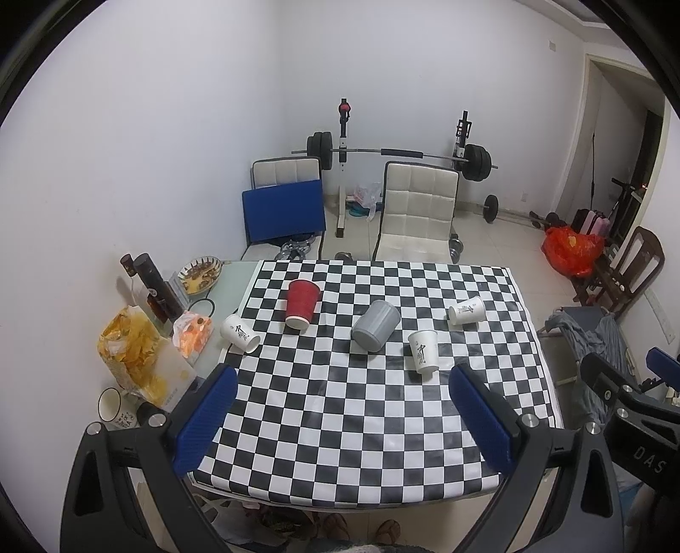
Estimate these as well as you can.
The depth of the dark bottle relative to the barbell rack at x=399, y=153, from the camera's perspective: closer.
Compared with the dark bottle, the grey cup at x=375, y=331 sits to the right in the photo.
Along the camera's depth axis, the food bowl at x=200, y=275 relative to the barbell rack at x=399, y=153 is closer.
